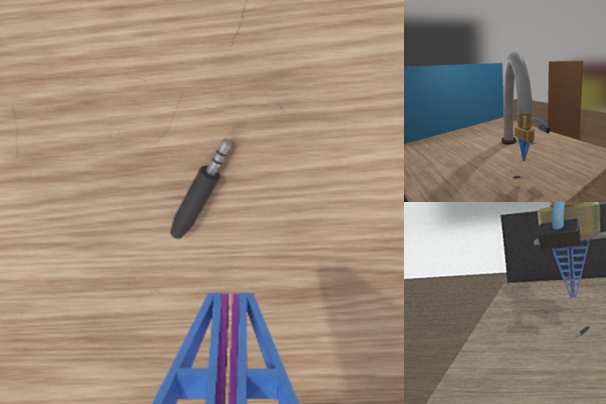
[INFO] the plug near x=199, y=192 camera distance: 8.4 inches
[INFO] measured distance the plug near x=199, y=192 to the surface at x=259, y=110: 1.4 inches
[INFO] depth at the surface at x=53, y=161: 8.7 inches
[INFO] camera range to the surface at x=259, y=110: 7.9 inches
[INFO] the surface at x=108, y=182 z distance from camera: 8.8 inches
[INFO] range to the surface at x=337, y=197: 8.6 inches
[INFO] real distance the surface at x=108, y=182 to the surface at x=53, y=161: 0.8 inches
